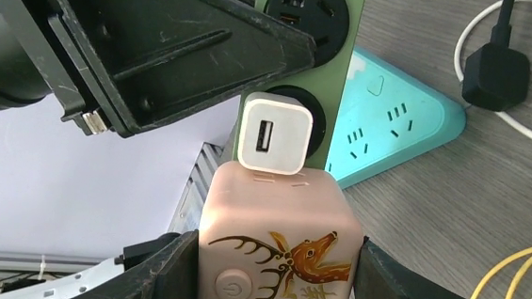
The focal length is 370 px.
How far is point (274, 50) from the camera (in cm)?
15.0
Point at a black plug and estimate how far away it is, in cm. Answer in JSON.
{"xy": [494, 69], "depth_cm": 22.6}
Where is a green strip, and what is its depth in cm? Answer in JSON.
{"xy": [318, 31], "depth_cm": 15.4}
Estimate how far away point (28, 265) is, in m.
0.615
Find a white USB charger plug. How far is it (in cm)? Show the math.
Pixel: (277, 137)
Opposite edges: (240, 127), (309, 141)
Apparent size = sqrt((309 - 240)**2 + (141 - 127)**2) = 70 px
True size ~ 2.7 cm
Depth = focal length * true size / apparent size = 370 * 2.7 / 70 = 14.3 cm
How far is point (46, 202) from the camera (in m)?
0.592
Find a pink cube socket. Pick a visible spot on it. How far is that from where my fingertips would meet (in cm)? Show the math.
Where the fingertips would meet: pixel (279, 244), depth ~ 14.9 cm
Pink cube socket: pixel (277, 247), depth ~ 12.1 cm
Forward = object depth - fingertip depth = 12.1 - 14.9 = -2.8 cm
Right of the fingertips ~ 0.0 cm
Down from the fingertips ~ -0.2 cm
Distance = sqrt(forward**2 + right**2 + down**2) = sqrt((-2.8)**2 + 0.0**2 + (-0.2)**2) = 2.8 cm
